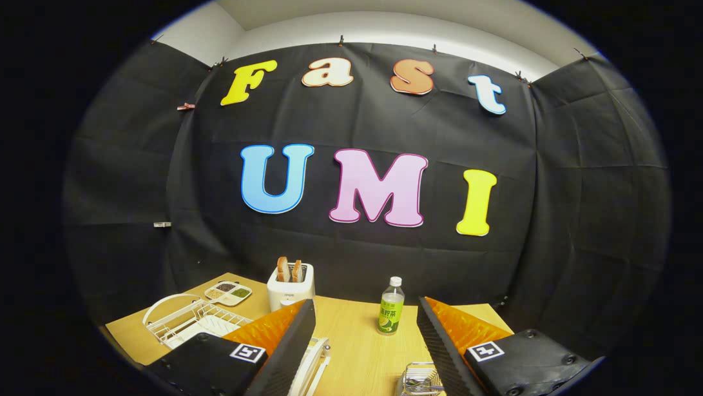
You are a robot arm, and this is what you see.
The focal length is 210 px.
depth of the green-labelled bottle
That's 17.4 inches.
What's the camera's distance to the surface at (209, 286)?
Around 23.6 inches.
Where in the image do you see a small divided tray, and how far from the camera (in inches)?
(228, 292), 22.5 inches
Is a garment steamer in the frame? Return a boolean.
False
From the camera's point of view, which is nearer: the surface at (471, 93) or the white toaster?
The white toaster, I think.
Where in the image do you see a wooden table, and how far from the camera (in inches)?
(351, 355), 14.6 inches
